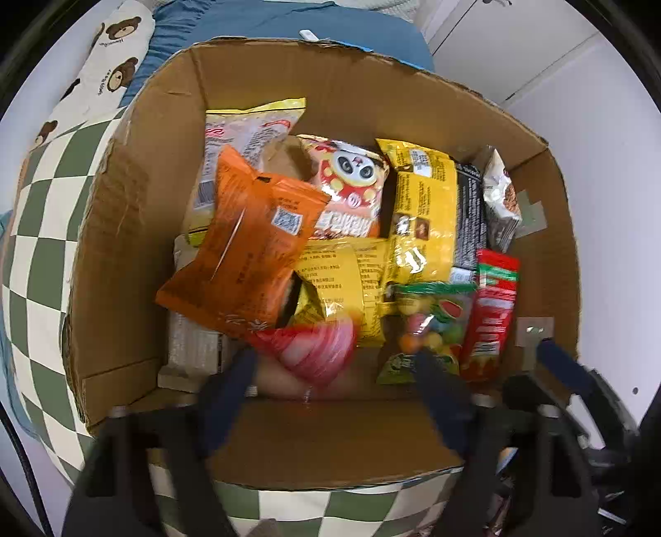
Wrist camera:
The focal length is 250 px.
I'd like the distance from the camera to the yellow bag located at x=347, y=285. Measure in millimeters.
158 mm

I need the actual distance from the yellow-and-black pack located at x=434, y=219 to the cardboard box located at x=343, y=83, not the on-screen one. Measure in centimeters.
13 cm

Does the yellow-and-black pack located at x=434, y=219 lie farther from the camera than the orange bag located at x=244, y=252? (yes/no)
yes

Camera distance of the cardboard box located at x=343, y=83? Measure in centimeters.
15 cm

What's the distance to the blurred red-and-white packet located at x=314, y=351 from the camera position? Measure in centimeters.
15 cm

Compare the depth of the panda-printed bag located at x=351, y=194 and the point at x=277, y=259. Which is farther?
the panda-printed bag located at x=351, y=194

